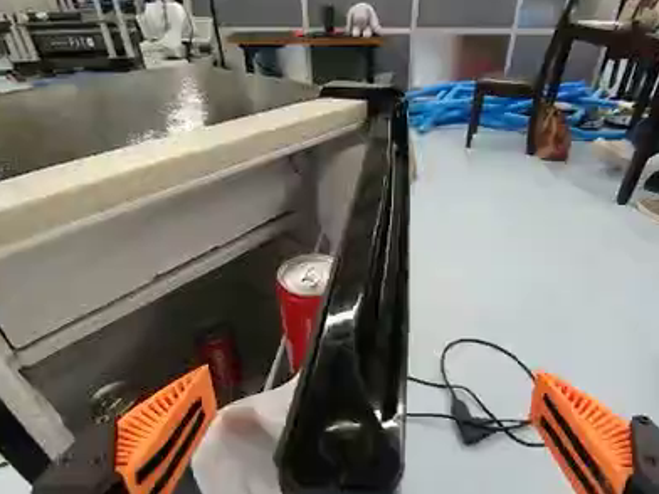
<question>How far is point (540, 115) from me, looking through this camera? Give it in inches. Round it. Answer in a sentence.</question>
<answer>From where the picture was taken, point (540, 115) is about 108 inches away.</answer>
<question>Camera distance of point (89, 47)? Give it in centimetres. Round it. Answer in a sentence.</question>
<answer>The depth of point (89, 47) is 529 centimetres.</answer>
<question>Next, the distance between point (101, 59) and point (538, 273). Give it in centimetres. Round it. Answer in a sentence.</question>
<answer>Point (101, 59) and point (538, 273) are 572 centimetres apart.</answer>
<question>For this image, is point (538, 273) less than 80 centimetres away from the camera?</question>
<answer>No</answer>
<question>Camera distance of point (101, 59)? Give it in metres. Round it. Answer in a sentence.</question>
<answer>In this image, the depth of point (101, 59) is roughly 5.40 metres.</answer>
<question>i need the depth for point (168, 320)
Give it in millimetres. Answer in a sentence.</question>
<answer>The estimated depth of point (168, 320) from the camera is 570 millimetres.</answer>
